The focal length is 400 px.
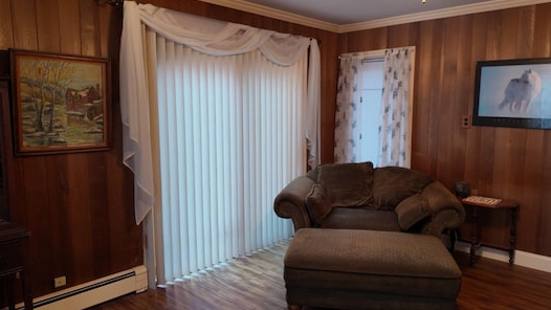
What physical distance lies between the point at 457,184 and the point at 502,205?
1.50 ft

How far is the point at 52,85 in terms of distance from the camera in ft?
8.73

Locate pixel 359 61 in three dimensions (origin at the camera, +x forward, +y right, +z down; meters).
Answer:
(4.54, 0.97, -1.07)

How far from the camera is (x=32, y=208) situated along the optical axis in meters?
2.67

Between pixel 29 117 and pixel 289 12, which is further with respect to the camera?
pixel 289 12

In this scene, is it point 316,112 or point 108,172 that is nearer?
point 108,172

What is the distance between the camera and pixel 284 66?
4.15m

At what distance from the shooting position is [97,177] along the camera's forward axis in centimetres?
295

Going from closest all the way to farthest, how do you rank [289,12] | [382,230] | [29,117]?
[29,117] → [382,230] → [289,12]

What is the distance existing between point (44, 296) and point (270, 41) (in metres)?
2.81

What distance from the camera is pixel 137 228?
10.5 feet

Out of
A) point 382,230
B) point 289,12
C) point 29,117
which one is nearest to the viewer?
point 29,117

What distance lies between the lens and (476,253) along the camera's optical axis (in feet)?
12.7

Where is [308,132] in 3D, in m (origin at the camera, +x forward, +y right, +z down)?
(4.44, 0.37, -0.25)

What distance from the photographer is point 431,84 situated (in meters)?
4.06

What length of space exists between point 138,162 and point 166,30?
1029mm

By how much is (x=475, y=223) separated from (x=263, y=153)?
2126mm

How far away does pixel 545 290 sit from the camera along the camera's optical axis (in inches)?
124

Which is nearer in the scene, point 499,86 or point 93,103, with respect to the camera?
point 93,103

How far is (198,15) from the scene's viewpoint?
337cm

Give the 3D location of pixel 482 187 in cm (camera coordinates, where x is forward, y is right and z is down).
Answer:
(381, 201, 32)

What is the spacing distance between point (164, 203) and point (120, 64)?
1149 millimetres

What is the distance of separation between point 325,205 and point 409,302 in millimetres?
1162
